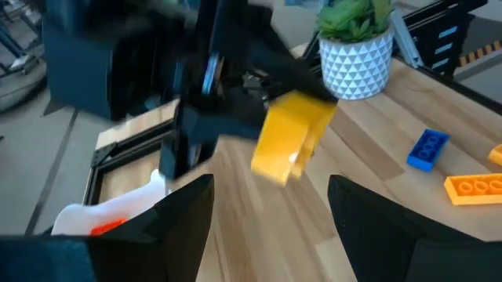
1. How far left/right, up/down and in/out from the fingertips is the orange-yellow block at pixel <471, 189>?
26.2 cm right / 10.5 cm down / 17.9 cm forward
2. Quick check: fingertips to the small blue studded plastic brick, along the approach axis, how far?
25.3 cm
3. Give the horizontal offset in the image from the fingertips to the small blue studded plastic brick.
25.0 cm right
